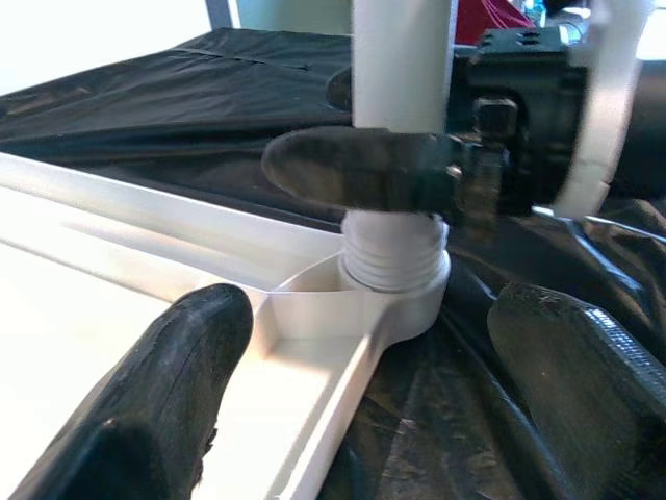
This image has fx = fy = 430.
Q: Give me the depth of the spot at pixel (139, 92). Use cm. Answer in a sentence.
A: The depth of the spot at pixel (139, 92) is 53 cm.
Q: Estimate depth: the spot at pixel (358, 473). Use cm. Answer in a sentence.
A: The camera sees the spot at pixel (358, 473) at a depth of 15 cm.
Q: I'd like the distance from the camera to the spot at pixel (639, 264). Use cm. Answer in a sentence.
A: The range from the camera to the spot at pixel (639, 264) is 23 cm.
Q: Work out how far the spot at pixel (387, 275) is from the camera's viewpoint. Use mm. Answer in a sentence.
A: The spot at pixel (387, 275) has a depth from the camera of 177 mm.
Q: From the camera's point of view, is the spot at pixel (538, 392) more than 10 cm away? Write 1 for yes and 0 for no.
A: 0
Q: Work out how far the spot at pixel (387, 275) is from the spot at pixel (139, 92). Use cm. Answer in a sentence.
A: The spot at pixel (387, 275) and the spot at pixel (139, 92) sit about 50 cm from each other.
